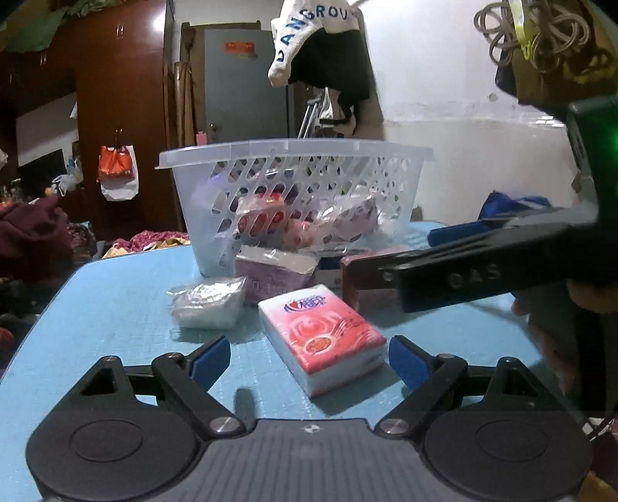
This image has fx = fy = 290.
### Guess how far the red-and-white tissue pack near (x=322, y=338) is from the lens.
15.2 cm

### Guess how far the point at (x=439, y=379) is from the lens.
8.0 cm

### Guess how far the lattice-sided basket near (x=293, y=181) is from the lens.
24.6 cm

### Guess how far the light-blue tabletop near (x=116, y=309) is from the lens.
22.7 cm

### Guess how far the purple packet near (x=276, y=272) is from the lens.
21.5 cm

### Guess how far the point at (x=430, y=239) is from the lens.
20.9 cm

